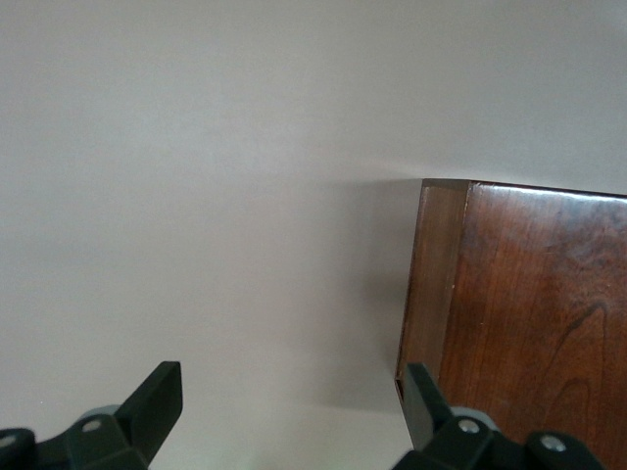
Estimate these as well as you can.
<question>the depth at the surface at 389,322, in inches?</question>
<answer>24.9 inches</answer>
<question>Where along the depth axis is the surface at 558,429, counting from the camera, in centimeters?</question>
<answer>42.4 centimeters</answer>
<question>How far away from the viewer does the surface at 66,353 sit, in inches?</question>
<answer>26.4 inches</answer>
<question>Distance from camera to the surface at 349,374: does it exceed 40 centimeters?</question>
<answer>yes</answer>
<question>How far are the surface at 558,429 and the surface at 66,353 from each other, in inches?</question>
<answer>29.9 inches</answer>
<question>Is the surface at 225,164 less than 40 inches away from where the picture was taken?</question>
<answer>yes</answer>
